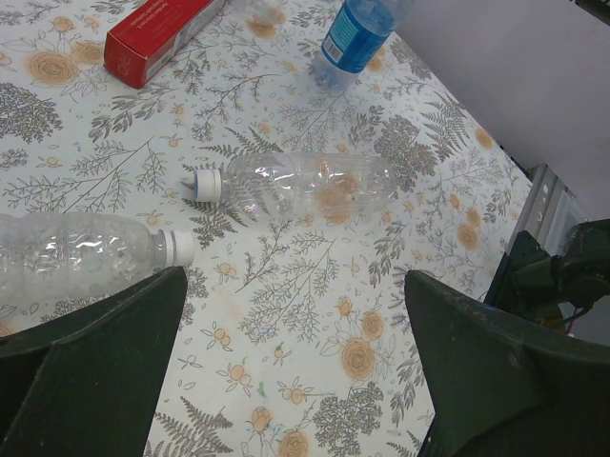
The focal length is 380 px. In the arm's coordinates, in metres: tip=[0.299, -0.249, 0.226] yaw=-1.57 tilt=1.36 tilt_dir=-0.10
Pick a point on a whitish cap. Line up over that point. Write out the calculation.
Whitish cap: at (208, 183)
Going straight down, the gripper lands at: (190, 348)
Error right in the picture: about -0.010 m (measured parallel to the ground, though from here the point appears right of the landing spot)
Error up in the picture: about 0.139 m
Picture right, in the arm's axes = (cos(yaw), sin(yaw)) = (cos(-1.57), sin(-1.57)) = (0.001, -1.000)
Picture up, in the arm's axes = (-sin(yaw), cos(yaw)) = (1.000, 0.001)
Move = error right * picture right + error up * picture up = -0.010 * (0.001, -1.000) + 0.139 * (1.000, 0.001) = (0.139, 0.010) m
Goal = tip + move = (0.299, -0.249) + (0.139, 0.010) = (0.438, -0.239) m
Distance to move = sqrt(0.139^2 + 0.010^2) = 0.139 m
Lined up before moving (within 0.02 m)? 0.139 >= 0.02, so no
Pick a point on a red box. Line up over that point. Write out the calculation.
Red box: at (145, 40)
Going straight down, the gripper lands at: (190, 348)
Error right in the picture: about -0.090 m
Error up in the picture: about 0.267 m
Picture right, in the arm's axes = (cos(yaw), sin(yaw)) = (cos(-1.57), sin(-1.57)) = (0.001, -1.000)
Picture up, in the arm's axes = (-sin(yaw), cos(yaw)) = (1.000, 0.001)
Move = error right * picture right + error up * picture up = -0.090 * (0.001, -1.000) + 0.267 * (1.000, 0.001) = (0.267, 0.090) m
Goal = tip + move = (0.299, -0.249) + (0.267, 0.090) = (0.566, -0.159) m
Distance to move = sqrt(0.267^2 + 0.090^2) = 0.282 m
Lined up before moving (within 0.02 m)? 0.282 >= 0.02, so no
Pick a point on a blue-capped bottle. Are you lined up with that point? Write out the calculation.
Blue-capped bottle: at (365, 23)
Going straight down, the gripper lands at: (190, 348)
Error right in the picture: about 0.122 m
Error up in the picture: about 0.342 m
Picture right, in the arm's axes = (cos(yaw), sin(yaw)) = (cos(-1.57), sin(-1.57)) = (0.001, -1.000)
Picture up, in the arm's axes = (-sin(yaw), cos(yaw)) = (1.000, 0.001)
Move = error right * picture right + error up * picture up = 0.122 * (0.001, -1.000) + 0.342 * (1.000, 0.001) = (0.342, -0.122) m
Goal = tip + move = (0.299, -0.249) + (0.342, -0.122) = (0.641, -0.371) m
Distance to move = sqrt(0.342^2 + (-0.122)^2) = 0.363 m
Lined up (within 0.02 m)? 0.363 >= 0.02, so no
